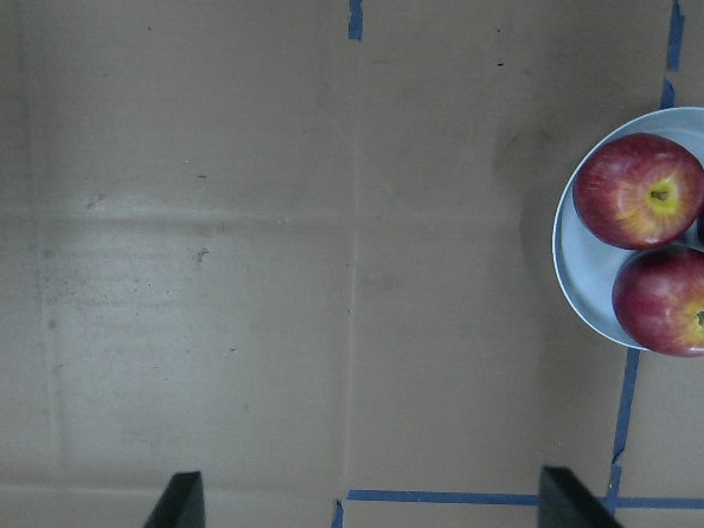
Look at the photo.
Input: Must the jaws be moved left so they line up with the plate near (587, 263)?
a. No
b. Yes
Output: a
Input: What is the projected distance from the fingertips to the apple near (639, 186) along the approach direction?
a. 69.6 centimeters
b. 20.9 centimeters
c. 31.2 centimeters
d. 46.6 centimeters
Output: b
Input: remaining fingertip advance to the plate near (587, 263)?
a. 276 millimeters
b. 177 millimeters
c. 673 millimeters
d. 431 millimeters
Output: a
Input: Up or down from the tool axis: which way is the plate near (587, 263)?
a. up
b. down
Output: a
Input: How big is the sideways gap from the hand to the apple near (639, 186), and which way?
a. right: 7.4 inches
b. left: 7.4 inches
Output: a
